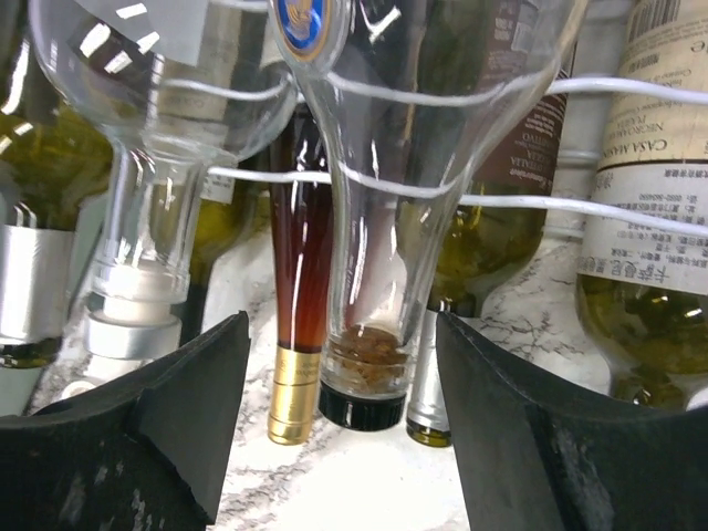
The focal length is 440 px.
1. Is it wrong to say the wine bottle seen at 55,159 isn't to the right of the white label seen at 217,190?
No
2. Sweeping the gripper from the image's left edge toward its right edge, which object does it meet first, the white label seen at 217,190 or the wine bottle seen at 55,159?
The wine bottle
